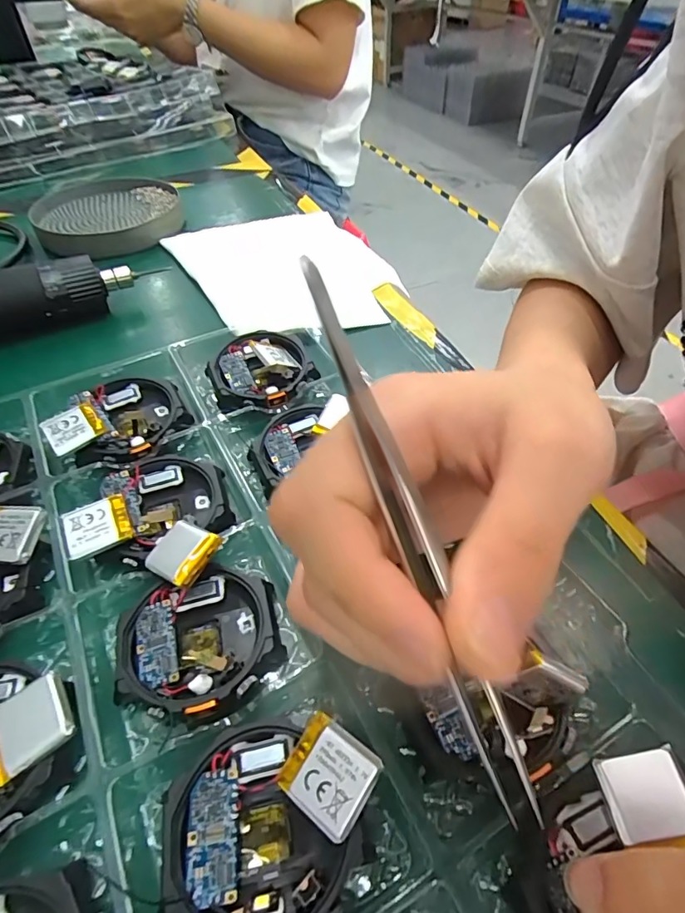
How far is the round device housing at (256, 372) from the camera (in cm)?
24.9
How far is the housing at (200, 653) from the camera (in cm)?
16.3
